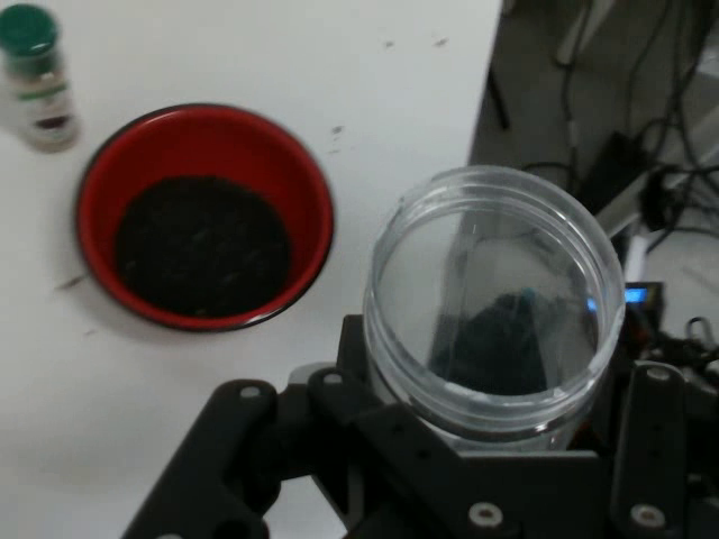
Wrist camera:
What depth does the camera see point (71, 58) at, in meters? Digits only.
0.503
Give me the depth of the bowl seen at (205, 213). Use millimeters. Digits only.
440
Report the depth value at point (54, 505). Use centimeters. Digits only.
38.7
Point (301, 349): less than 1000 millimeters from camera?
Yes
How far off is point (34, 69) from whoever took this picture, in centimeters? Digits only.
39.6
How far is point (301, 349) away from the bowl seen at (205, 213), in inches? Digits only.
4.3
